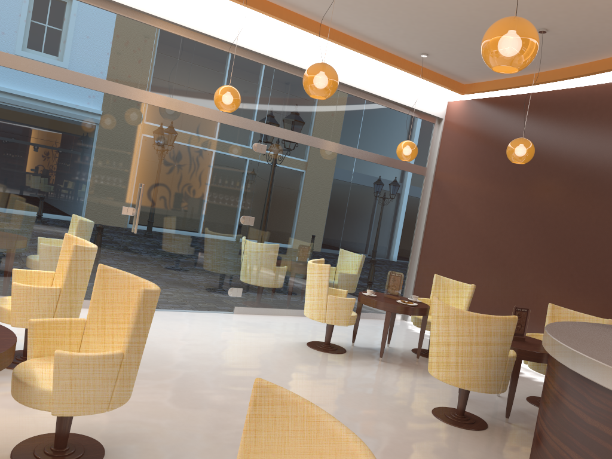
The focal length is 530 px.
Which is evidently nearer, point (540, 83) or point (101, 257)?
point (101, 257)

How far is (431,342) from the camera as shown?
182 inches

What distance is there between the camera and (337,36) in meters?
7.06

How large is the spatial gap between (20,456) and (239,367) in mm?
2365

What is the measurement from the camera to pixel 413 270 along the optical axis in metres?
9.09

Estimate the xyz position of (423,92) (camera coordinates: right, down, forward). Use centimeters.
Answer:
(191, -222, 863)

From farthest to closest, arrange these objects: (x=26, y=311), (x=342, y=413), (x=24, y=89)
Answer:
(x=24, y=89), (x=342, y=413), (x=26, y=311)

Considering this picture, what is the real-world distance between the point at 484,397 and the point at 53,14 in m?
6.05

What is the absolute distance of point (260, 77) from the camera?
23.3 feet

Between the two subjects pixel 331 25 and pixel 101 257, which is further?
pixel 331 25

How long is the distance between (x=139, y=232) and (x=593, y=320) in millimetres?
5207

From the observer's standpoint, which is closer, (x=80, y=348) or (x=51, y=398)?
(x=51, y=398)

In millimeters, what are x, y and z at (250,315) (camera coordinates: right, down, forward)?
(-768, 1200, 7363)

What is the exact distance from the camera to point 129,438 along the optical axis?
3239 millimetres

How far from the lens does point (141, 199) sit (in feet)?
20.9

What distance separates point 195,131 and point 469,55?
379 centimetres

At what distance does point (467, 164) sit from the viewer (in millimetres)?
8471

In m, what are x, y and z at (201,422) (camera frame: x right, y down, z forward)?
(-0.72, 1.33, 3.65)

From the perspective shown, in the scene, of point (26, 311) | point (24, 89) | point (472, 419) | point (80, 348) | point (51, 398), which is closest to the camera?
point (51, 398)

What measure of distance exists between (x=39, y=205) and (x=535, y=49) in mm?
5157

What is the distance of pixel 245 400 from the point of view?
419cm

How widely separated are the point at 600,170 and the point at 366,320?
3989 mm

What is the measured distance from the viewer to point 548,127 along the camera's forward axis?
7340 millimetres
